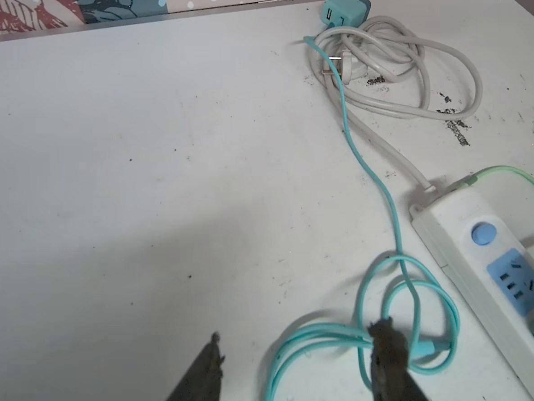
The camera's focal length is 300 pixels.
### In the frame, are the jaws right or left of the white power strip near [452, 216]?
Left

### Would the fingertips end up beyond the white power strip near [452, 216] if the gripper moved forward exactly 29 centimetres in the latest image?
Yes

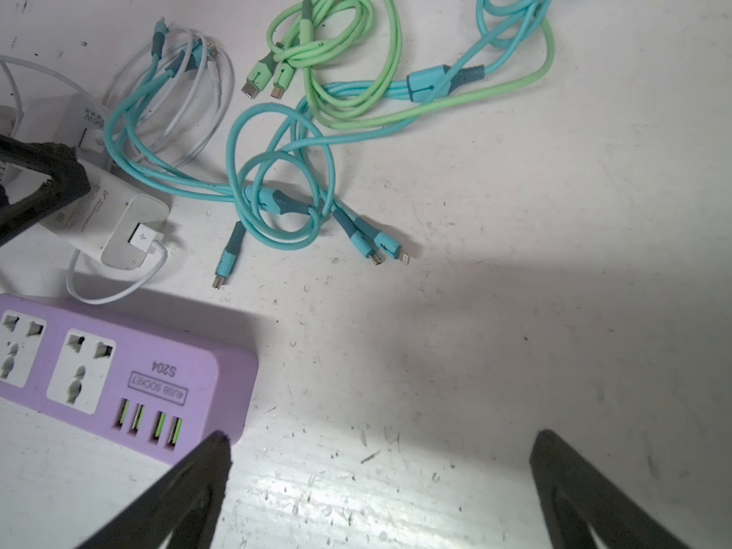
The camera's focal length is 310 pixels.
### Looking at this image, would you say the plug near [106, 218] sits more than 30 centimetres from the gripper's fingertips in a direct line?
No

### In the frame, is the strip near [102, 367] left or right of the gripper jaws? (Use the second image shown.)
Left

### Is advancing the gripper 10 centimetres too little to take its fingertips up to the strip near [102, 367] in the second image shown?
No

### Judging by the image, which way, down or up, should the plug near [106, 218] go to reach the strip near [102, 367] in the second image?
Down

